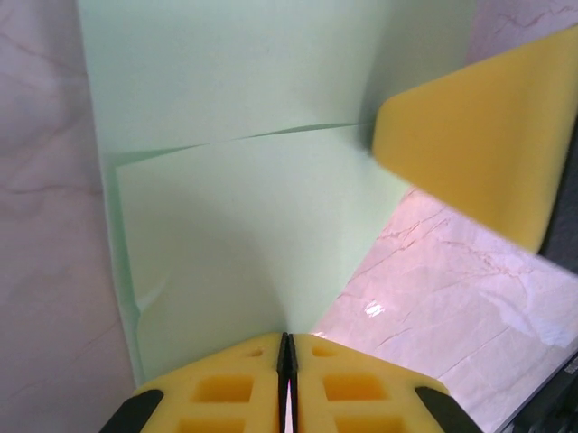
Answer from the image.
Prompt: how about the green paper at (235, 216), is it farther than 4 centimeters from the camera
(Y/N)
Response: Y

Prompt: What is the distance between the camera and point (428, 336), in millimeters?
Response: 141 millimeters

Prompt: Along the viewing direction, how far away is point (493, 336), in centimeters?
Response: 18.4 centimeters

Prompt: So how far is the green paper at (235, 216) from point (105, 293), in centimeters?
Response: 2.8 centimeters

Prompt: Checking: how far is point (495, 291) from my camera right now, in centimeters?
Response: 16.8 centimeters

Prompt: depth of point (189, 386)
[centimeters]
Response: 6.4 centimeters

